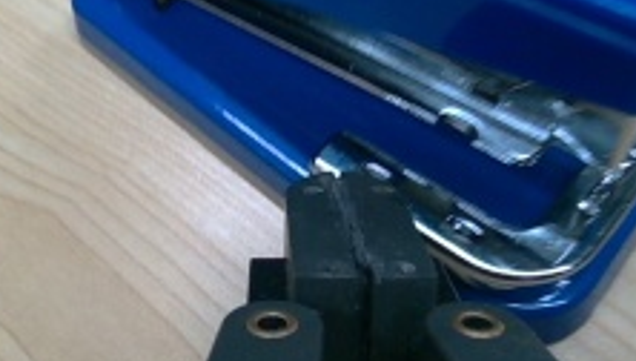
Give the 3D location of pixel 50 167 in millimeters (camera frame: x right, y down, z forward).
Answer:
(-59, -3, 135)

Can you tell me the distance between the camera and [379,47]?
0.101 metres

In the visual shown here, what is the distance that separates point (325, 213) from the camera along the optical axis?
3.46 inches

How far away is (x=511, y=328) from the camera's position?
0.071 metres

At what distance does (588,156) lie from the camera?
104 mm

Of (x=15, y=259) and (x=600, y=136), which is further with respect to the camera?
(x=15, y=259)

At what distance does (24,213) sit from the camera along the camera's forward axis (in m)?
0.128

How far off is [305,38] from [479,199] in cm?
5.0

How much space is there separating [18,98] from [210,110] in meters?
0.053

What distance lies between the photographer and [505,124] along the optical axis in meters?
0.090

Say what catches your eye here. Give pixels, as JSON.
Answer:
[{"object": "stapler", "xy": [428, 35]}]

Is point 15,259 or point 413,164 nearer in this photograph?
point 413,164

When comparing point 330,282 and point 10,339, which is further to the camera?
point 10,339

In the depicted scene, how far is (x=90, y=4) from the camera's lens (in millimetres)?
148

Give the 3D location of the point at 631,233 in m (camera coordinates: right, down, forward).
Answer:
(0.053, 0.009, 0.107)

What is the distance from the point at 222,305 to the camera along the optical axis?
113mm

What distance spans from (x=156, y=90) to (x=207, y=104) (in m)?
0.018

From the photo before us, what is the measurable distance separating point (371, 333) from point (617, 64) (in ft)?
0.148
